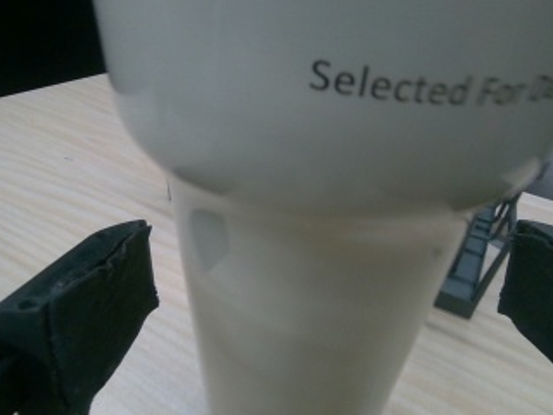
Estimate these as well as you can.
- Am I right that pixel (106, 312) is closer to the camera than pixel (152, 391), or not? Reply YES or NO.
- YES
- Am I right that pixel (481, 391) is closer to the camera than pixel (546, 255), or not? Reply YES or NO.
- NO
- Am I right that pixel (538, 383) is closer to the camera than pixel (519, 258), or not? Reply YES or NO.
- NO
- Give me the range from the camera to pixel (102, 275).
- roughly 7.1 cm
